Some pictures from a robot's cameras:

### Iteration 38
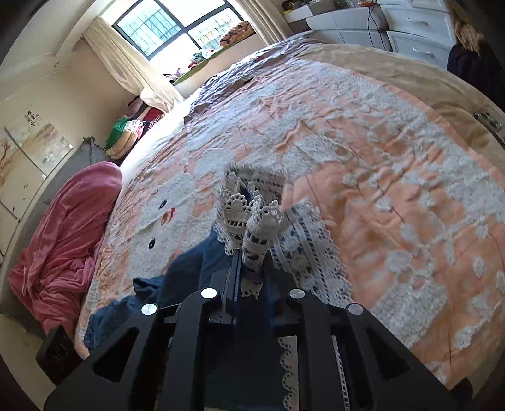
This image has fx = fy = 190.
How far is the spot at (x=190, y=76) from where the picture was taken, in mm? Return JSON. {"result_mm": 2221}

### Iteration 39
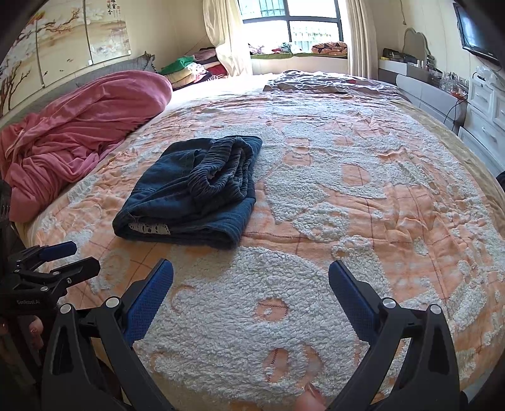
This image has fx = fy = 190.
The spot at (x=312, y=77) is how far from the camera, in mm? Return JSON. {"result_mm": 971}
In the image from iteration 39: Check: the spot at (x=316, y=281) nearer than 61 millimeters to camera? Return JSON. {"result": false}
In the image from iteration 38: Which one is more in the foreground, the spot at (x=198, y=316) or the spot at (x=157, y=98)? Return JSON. {"result": "spot at (x=198, y=316)"}
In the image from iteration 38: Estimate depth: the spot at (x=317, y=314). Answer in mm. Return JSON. {"result_mm": 65}
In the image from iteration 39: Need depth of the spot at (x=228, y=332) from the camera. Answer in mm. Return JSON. {"result_mm": 128}
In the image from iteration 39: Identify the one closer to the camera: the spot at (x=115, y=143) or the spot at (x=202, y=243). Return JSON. {"result": "spot at (x=202, y=243)"}
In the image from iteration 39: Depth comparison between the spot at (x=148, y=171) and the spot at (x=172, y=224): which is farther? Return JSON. {"result": "spot at (x=148, y=171)"}
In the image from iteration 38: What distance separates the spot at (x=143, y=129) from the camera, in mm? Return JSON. {"result_mm": 1855}
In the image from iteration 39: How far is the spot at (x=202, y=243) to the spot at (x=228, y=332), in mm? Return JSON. {"result_mm": 100}
